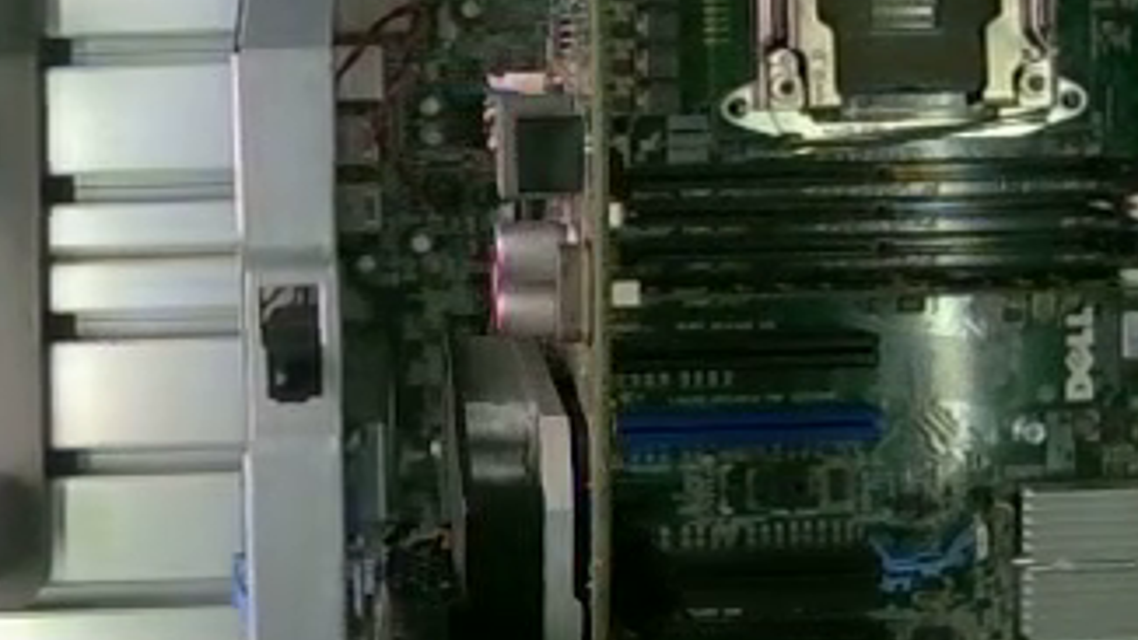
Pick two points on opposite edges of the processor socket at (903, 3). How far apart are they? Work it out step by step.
True size ~ 8.4 cm
Edges: (756, 6), (1057, 1)
Apparent size = sqrt((1057 - 756)**2 + (6 - 1)**2) = 301 px
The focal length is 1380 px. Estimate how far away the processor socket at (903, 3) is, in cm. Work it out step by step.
Depth = focal length * true size / apparent size = 1380 * 8.4 / 301 = 38.5 cm
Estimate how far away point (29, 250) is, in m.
0.395
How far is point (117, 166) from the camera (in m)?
0.399
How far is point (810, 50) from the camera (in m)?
0.376
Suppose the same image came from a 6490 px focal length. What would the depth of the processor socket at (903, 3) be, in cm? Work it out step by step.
Depth = focal length * true size / apparent size = 6490 * 8.4 / 301 = 181.1 cm
